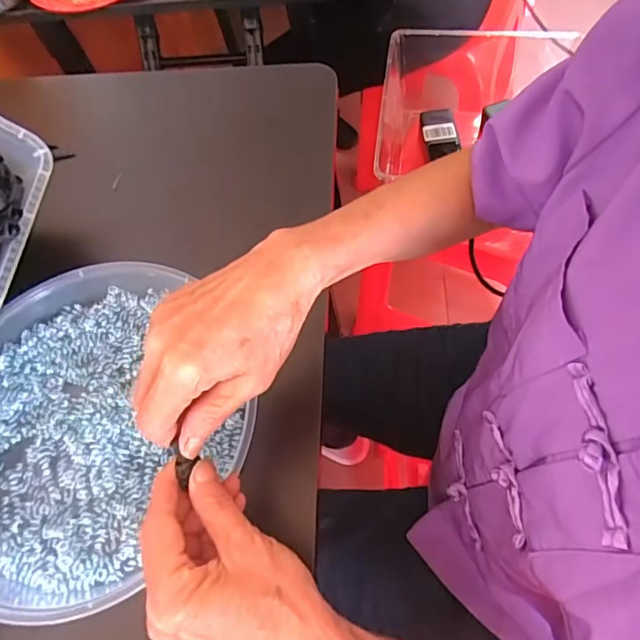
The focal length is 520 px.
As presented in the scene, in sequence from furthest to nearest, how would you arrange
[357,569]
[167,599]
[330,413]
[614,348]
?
[330,413], [357,569], [167,599], [614,348]

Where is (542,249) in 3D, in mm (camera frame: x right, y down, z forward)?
(144, -46, 317)

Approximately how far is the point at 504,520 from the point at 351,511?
0.714ft

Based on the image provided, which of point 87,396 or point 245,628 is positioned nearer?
point 245,628

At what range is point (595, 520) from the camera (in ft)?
0.781

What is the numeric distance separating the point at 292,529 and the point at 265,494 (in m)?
0.034

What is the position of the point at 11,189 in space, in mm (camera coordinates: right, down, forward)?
(-250, -110, 435)

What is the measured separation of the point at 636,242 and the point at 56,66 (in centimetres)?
80.0

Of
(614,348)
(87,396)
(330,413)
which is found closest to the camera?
(614,348)

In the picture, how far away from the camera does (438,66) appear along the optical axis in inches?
38.00

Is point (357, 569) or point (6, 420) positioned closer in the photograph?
point (6, 420)

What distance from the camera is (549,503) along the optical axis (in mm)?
279

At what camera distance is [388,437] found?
64.8 centimetres

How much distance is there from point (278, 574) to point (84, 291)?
0.284 metres

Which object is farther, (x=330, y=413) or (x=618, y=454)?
(x=330, y=413)

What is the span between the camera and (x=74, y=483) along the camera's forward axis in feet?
1.267

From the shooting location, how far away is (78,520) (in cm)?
37.6

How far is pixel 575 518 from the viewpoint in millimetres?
253

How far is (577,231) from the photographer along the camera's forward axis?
11.02 inches

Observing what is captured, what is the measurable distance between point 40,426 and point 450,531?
351 millimetres

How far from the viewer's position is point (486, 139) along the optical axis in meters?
0.323

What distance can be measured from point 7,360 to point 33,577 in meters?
0.160

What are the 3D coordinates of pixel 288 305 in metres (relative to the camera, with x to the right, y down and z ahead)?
(-0.015, -0.010, 0.282)
